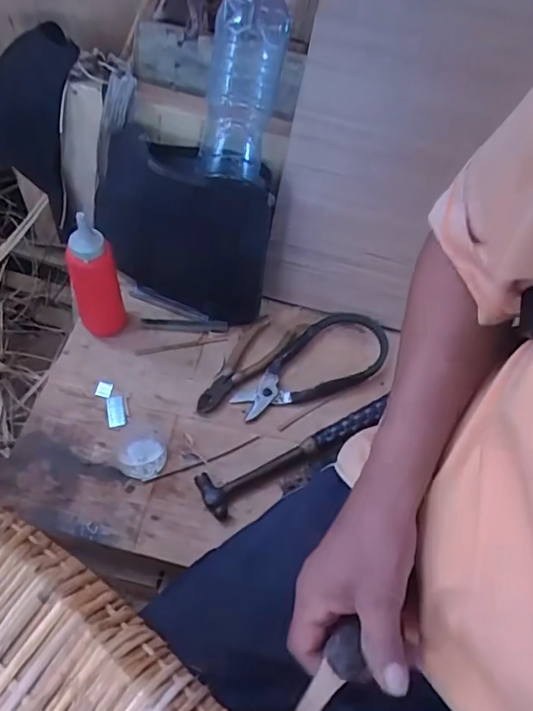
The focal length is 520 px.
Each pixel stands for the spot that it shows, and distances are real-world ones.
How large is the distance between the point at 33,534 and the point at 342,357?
0.432 m

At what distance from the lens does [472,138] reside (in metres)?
0.602

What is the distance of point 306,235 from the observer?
66.7 cm

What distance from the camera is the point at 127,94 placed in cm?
60.0

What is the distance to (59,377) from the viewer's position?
0.620 metres

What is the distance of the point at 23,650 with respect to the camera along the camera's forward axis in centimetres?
33.8

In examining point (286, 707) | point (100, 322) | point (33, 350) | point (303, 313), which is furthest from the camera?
point (33, 350)

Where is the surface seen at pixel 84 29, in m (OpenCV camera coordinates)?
(-0.274, -0.486, 0.793)

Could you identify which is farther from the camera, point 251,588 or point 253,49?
point 253,49

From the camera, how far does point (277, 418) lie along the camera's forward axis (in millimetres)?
628

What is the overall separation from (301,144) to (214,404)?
32.0 cm

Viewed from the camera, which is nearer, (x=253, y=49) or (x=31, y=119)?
(x=253, y=49)

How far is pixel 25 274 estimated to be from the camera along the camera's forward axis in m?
1.116

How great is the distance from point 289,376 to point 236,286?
149 millimetres

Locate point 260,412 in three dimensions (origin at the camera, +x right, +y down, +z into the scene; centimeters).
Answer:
(-0.9, 7.0, 63.0)

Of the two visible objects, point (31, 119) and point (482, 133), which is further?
point (31, 119)

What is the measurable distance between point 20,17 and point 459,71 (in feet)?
2.100

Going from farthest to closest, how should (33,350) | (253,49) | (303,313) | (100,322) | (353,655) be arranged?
1. (33,350)
2. (303,313)
3. (100,322)
4. (253,49)
5. (353,655)

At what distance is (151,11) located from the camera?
0.744 meters

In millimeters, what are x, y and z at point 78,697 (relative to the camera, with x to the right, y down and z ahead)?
(-124, 225, 325)

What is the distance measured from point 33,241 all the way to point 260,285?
1.980ft

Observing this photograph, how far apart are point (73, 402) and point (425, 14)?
1.909ft

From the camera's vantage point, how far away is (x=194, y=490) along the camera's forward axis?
0.567 meters
